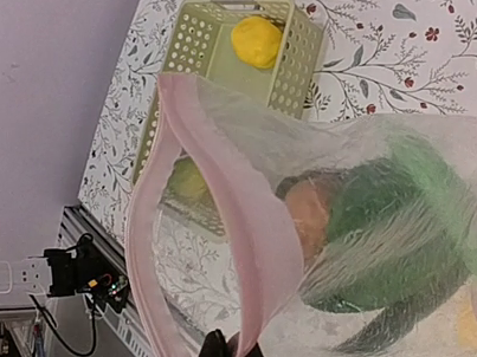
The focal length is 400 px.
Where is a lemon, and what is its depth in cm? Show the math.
Position in the image: (256, 38)
Endpoints: (248, 64), (261, 18)
Apparent span = √((261 − 248)² + (64 − 18)²) = 48 px
True span ≈ 6.1 cm
Distance from the camera = focal length × true span ÷ apparent span = 400 × 6.1 ÷ 48 = 50.8 cm
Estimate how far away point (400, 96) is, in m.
0.41
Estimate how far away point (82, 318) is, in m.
0.78
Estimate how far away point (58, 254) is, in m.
0.66
